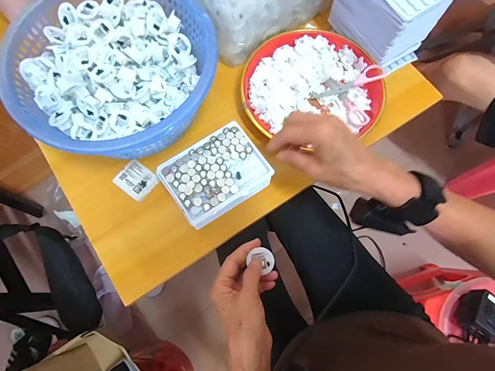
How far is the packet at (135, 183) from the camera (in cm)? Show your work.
Edge pixels: (122, 169), (150, 191)
True size across the view ≈ 5.5 cm
Apparent size = √((150 − 122)² + (191 − 169)²) = 36 px
Focal length ≈ 280 px
Distance = focal length × true size / apparent size = 280 × 5.5 / 36 = 42.8 cm
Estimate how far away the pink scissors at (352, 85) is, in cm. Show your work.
Edge pixels: (309, 100), (384, 69)
True size across the view ≈ 12.9 cm
Apparent size = √((384 − 309)² + (100 − 69)²) = 81 px
Distance = focal length × true size / apparent size = 280 × 12.9 / 81 = 44.6 cm
